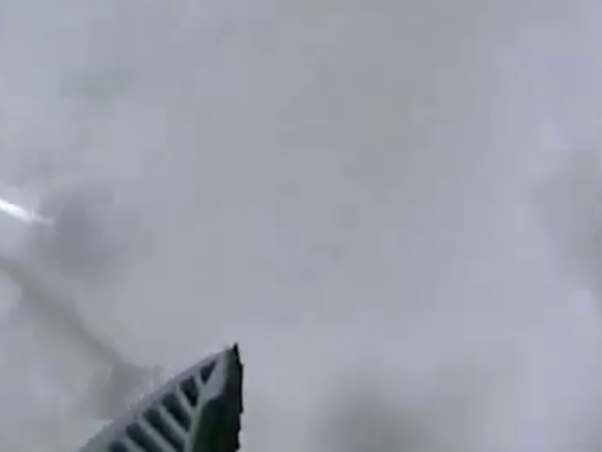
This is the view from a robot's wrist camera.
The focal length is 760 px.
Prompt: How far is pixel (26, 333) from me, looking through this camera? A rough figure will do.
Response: 17 cm.

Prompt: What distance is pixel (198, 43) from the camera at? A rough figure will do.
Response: 15 cm.

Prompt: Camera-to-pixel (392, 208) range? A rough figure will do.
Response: 16 cm.

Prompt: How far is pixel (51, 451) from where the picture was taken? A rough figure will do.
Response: 18 cm.

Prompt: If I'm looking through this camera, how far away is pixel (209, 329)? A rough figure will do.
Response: 17 cm.

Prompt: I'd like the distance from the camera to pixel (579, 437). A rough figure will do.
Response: 18 cm.

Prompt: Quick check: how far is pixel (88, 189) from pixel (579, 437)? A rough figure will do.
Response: 13 cm.

